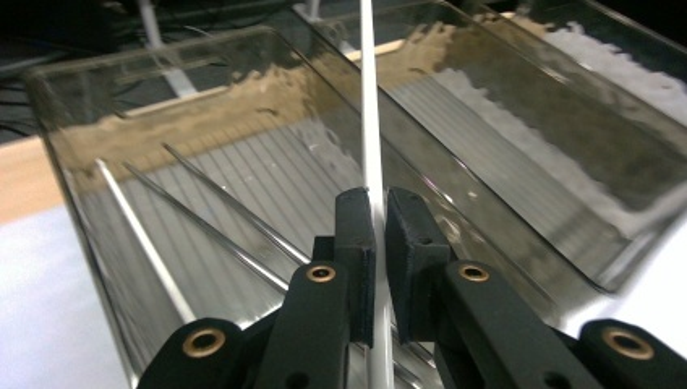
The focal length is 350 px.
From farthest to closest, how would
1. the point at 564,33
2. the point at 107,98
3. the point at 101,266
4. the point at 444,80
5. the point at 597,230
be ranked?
the point at 564,33 → the point at 444,80 → the point at 597,230 → the point at 107,98 → the point at 101,266

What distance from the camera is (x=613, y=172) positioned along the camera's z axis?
28.4cm

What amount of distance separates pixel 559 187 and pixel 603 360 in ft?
0.996

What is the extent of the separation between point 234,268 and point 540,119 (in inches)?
11.29

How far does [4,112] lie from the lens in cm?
112.6

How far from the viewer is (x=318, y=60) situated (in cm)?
27.6

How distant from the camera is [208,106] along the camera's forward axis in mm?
280

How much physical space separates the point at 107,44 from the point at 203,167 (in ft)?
3.993

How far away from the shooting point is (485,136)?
339 mm

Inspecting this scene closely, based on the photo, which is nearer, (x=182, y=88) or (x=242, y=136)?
(x=182, y=88)

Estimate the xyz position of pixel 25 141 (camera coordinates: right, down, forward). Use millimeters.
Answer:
(-237, -40, 260)

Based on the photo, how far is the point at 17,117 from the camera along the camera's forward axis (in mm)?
1121

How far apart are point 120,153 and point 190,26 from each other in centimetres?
158.2

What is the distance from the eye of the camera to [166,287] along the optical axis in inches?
8.22

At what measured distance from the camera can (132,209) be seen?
23.6 cm

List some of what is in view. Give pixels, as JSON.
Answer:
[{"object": "chopstick", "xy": [370, 122]}]

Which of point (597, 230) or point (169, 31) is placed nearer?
point (597, 230)

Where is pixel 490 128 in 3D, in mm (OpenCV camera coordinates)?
(145, -65, 347)
